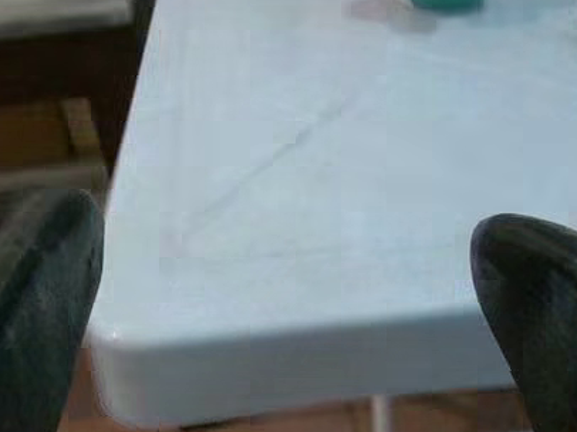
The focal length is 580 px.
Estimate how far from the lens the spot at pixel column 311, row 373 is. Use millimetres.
About 199 mm
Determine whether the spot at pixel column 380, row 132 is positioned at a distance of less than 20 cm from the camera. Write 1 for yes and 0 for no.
0
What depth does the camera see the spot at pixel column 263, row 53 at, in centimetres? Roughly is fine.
About 38 cm
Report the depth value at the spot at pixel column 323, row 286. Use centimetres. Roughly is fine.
About 20 cm
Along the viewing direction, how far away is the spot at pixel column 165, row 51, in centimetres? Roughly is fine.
About 39 cm
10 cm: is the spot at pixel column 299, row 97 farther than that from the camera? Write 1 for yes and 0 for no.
1
